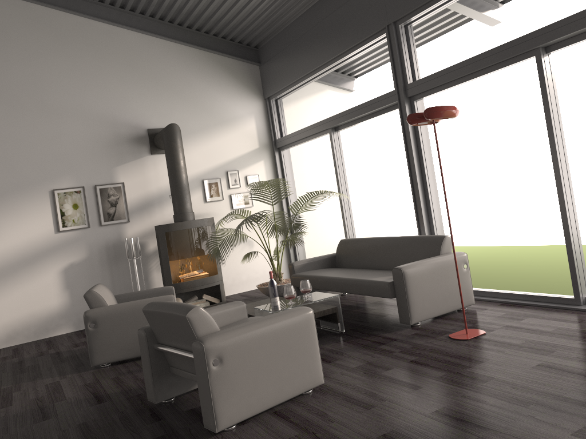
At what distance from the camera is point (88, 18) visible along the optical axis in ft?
23.7

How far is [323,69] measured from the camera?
6.98m

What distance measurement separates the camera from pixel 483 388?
2.91 metres

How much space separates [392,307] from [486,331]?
56.0 inches

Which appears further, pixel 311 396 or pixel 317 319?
pixel 317 319

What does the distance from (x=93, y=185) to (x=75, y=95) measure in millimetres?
1274

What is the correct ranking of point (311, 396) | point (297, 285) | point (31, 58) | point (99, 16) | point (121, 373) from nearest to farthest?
point (311, 396), point (121, 373), point (297, 285), point (31, 58), point (99, 16)

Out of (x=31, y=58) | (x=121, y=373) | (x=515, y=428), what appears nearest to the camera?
(x=515, y=428)

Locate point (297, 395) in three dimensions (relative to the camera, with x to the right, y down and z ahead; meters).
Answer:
(0.03, 1.25, 3.23)

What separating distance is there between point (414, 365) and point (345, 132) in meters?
6.25

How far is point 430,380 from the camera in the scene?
315cm

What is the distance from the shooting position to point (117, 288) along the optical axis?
7.10 meters

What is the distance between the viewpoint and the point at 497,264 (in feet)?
22.8

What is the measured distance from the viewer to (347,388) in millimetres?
3220

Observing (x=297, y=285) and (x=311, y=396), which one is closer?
(x=311, y=396)

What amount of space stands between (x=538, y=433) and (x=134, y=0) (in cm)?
713

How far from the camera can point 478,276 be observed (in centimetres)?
634

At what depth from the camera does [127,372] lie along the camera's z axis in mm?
4368

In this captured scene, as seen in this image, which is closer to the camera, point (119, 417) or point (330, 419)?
point (330, 419)

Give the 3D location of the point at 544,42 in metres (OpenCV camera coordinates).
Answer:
(2.08, -1.30, 4.18)

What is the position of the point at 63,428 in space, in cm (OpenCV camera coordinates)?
(-148, 148, 328)

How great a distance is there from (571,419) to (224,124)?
21.6ft

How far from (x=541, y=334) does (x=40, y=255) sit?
5935mm
